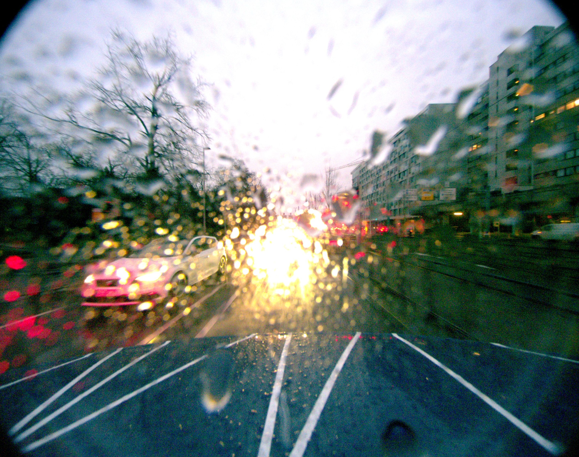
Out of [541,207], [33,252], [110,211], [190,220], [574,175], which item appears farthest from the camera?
[190,220]

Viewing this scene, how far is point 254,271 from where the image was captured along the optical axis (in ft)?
26.7

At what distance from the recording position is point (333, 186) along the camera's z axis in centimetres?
1650

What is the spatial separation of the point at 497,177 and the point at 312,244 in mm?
51380

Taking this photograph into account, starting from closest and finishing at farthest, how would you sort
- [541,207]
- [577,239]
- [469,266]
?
[469,266]
[577,239]
[541,207]

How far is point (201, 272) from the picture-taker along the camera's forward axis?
5.68 meters

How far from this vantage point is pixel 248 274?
7.65m

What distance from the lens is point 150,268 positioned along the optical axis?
455 cm

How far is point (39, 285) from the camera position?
6831 millimetres

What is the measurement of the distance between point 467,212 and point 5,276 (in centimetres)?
6485

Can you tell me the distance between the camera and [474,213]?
39.5m

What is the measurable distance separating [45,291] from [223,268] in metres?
5.24

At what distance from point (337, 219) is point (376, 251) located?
55.9m

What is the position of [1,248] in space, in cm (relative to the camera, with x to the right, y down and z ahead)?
(-2768, 173, 1943)

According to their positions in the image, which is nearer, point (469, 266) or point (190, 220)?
point (469, 266)

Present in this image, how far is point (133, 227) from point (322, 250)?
58644 millimetres

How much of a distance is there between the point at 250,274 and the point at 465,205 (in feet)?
158

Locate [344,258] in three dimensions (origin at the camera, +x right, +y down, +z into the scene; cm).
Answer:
(266, 139, 1004)

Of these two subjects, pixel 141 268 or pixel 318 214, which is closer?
pixel 141 268

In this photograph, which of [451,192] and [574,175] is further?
[574,175]

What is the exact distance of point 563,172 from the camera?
35.3 metres

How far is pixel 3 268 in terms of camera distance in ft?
32.2

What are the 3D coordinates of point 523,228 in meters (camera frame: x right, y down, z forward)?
(36.63, -0.39, 32.02)
